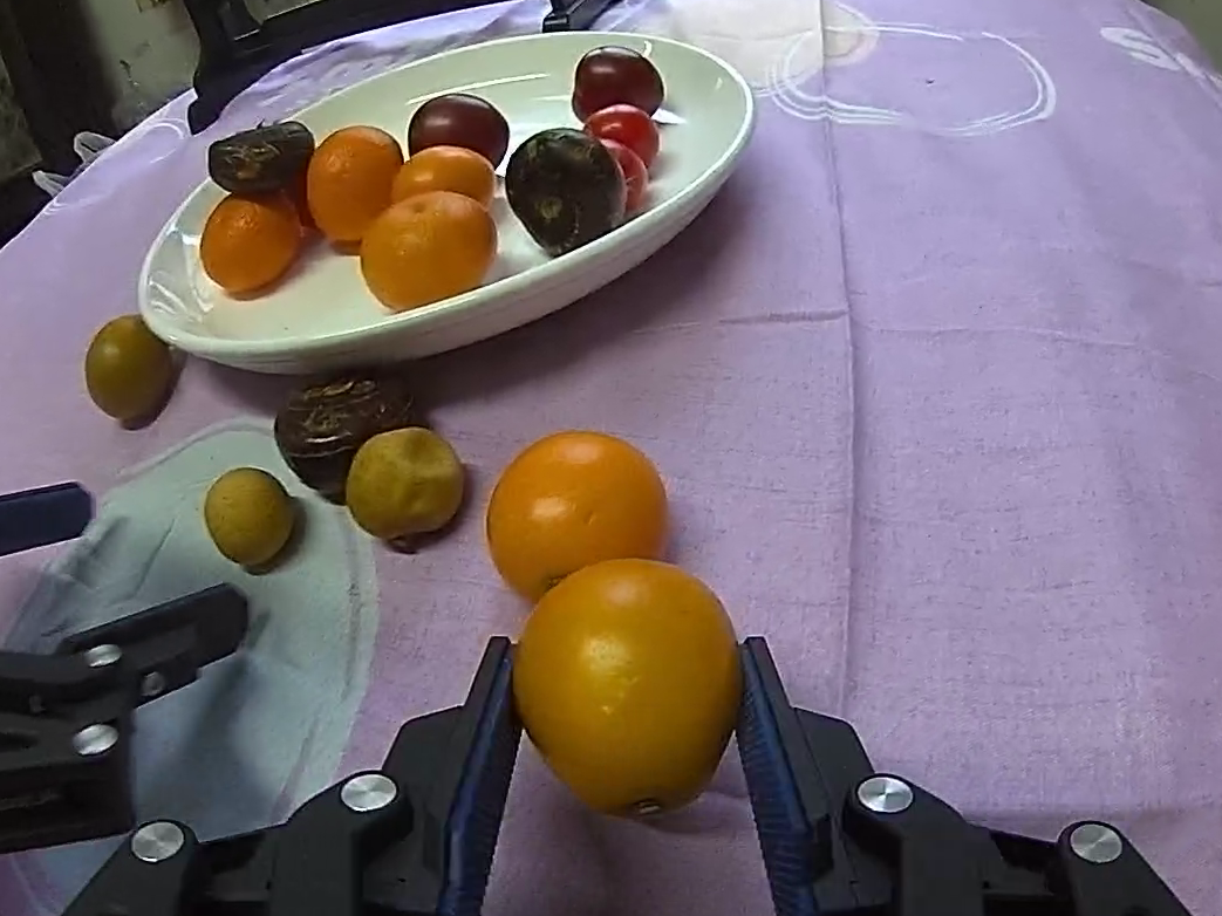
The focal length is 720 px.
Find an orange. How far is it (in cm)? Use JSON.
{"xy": [628, 679], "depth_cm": 9.8}
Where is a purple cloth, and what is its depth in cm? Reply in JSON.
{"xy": [1032, 400], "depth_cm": 16.8}
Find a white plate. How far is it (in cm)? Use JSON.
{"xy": [329, 303], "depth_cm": 23.9}
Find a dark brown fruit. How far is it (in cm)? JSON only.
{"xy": [564, 177], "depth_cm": 20.6}
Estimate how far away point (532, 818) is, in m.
0.13
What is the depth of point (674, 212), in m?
0.19
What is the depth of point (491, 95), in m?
0.33
